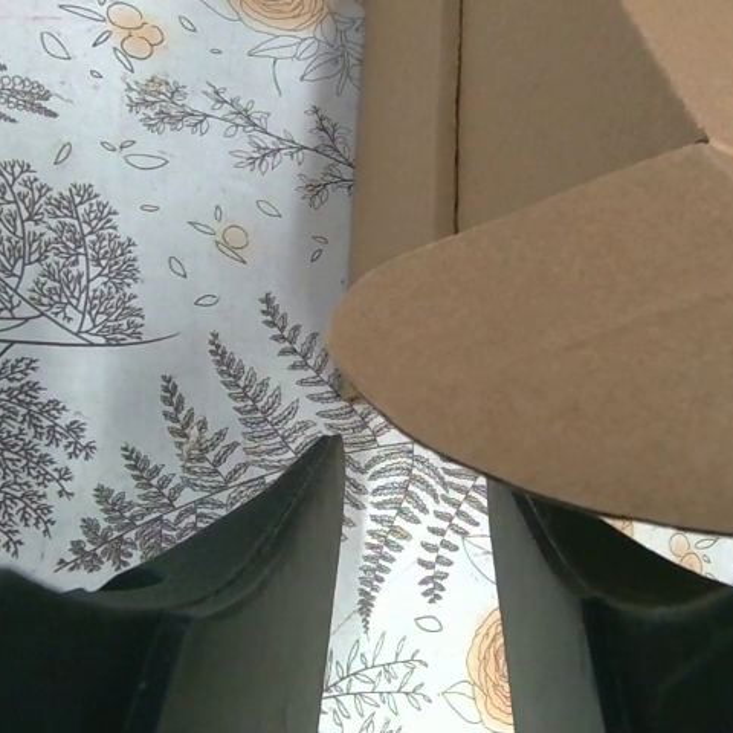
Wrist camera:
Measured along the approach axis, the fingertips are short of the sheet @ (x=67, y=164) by 8 centimeters.
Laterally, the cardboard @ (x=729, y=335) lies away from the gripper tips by 4 centimeters to the right.
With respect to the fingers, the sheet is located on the left.
